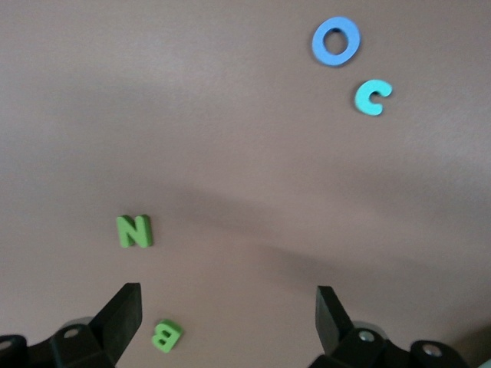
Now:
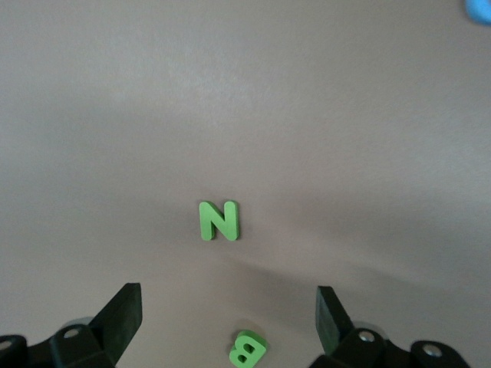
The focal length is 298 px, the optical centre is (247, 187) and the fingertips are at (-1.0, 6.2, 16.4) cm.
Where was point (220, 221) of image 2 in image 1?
[133, 232]
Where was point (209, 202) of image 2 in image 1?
[125, 216]
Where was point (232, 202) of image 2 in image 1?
[141, 216]
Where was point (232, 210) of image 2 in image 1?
[141, 223]
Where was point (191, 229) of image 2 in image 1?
[113, 237]
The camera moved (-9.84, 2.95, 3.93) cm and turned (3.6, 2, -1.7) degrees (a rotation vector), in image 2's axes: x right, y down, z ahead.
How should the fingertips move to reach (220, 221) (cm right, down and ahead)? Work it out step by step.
In image 1: (133, 232)
Lens distortion: small
Corrected for the turn = (133, 232) rotated by (-3.6, -2, 1.7) degrees = (118, 248)
Disparity in x = 118 - 220 = -102 px
Pixels from centre = 118 - 247 = -129 px
Depth = (focal length * move right - pixels from centre * move ahead) / disparity = (298 * (-9.84) - (-129) * 3.93) / (-102) = (-2932.32 - (-506.97)) / (-102) = -2425.35 / (-102) = 23.8 cm
Right of the camera = (x - centre x) * depth / focal length = (220 - 247) * 23.8 / 298 = -2.2 cm
Down from the camera = (y - centre y) * depth / focal length = (221 - 187) * 23.8 / 298 = 2.7 cm
From the fingertips = (right, down, depth) - fingertips = (-2.2, 2.7, 23.8) - (-1.0, 6.2, 16.4) = (-1.2, -3.5, 7.4) cm
Between the fingers? no
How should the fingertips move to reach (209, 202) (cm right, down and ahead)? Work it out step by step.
In image 1: (125, 216)
Lens distortion: small
Corrected for the turn = (125, 216) rotated by (-3.6, -2, 1.7) degrees = (111, 232)
Disparity in x = 111 - 209 = -98 px
Pixels from centre = 111 - 247 = -136 px
Depth = (focal length * move right - pixels from centre * move ahead) / disparity = (298 * (-9.84) - (-136) * 3.93) / (-98) = (-2932.32 - (-534.48)) / (-98) = -2397.84 / (-98) = 24.5 cm
Right of the camera = (x - centre x) * depth / focal length = (209 - 247) * 24.5 / 298 = -3.1 cm
Down from the camera = (y - centre y) * depth / focal length = (202 - 187) * 24.5 / 298 = 1.2 cm
From the fingertips = (right, down, depth) - fingertips = (-3.1, 1.2, 24.5) - (-1.0, 6.2, 16.4) = (-2.1, -5.0, 8.1) cm
Between the fingers? no
